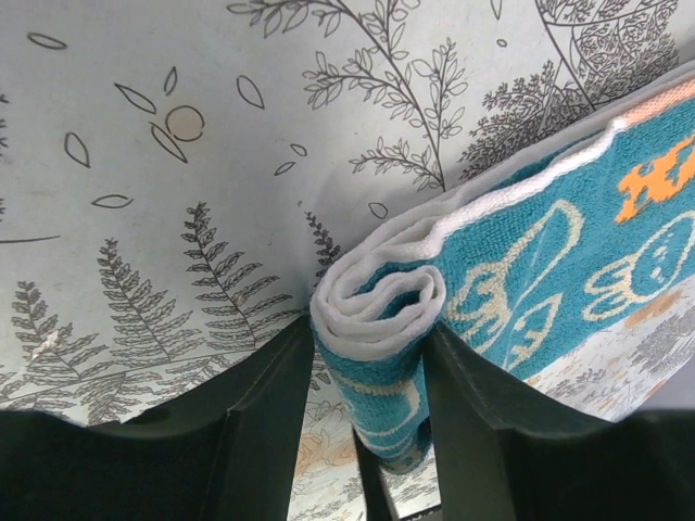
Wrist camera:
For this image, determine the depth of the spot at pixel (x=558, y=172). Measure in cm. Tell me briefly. 14.0 cm or so.
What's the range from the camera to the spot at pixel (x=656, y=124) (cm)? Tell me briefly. Around 14.9 cm.
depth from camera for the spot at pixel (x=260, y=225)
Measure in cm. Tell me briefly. About 11.7 cm.
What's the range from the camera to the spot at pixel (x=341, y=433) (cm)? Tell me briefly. About 21.3 cm from the camera.
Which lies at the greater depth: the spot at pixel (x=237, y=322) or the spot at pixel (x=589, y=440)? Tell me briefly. The spot at pixel (x=237, y=322) is the more distant one.
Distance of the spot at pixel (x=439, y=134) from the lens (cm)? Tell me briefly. Roughly 12.6 cm.
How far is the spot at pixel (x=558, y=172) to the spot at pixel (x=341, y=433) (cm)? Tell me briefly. That's roughly 14.5 cm.
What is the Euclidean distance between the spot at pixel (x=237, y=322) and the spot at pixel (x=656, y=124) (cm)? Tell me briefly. Roughly 14.9 cm in a straight line.
